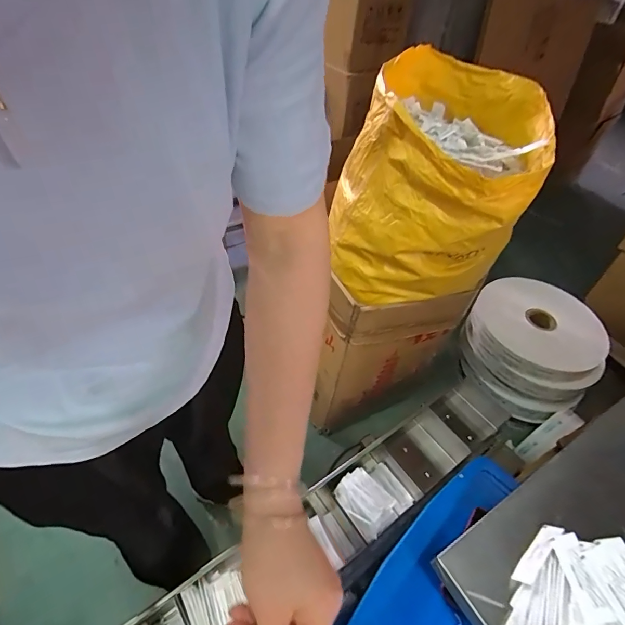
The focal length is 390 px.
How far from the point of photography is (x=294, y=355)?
0.309 m

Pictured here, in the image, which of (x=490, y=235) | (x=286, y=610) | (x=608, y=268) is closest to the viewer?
(x=286, y=610)

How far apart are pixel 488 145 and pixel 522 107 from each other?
13.7 cm

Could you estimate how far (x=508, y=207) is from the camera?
2.265 feet

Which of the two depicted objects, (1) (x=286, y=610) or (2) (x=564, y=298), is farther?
(2) (x=564, y=298)

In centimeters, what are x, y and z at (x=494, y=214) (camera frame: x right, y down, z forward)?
(30.5, -16.5, 65.7)

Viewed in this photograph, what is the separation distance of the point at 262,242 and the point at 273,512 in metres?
0.203

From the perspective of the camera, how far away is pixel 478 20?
1642 mm

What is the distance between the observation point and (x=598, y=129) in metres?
2.217

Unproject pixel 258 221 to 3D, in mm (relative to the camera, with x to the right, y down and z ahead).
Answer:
(-44, -74, 319)

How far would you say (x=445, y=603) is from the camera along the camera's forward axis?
0.630 metres

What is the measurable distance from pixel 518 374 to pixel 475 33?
4.858ft

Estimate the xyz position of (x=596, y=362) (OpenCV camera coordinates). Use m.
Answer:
(0.854, 0.151, 1.176)

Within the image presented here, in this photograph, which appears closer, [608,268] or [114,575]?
[114,575]

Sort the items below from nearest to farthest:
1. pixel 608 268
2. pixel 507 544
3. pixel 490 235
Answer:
pixel 507 544, pixel 490 235, pixel 608 268

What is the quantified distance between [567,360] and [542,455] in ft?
1.004

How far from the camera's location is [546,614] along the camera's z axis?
45.8cm

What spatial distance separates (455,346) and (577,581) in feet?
3.337

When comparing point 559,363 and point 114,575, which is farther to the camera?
point 559,363

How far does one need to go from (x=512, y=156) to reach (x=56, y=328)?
814 millimetres

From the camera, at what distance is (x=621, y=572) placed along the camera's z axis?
45.4 cm

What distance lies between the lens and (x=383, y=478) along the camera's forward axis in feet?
2.764

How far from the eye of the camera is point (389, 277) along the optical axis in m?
0.813
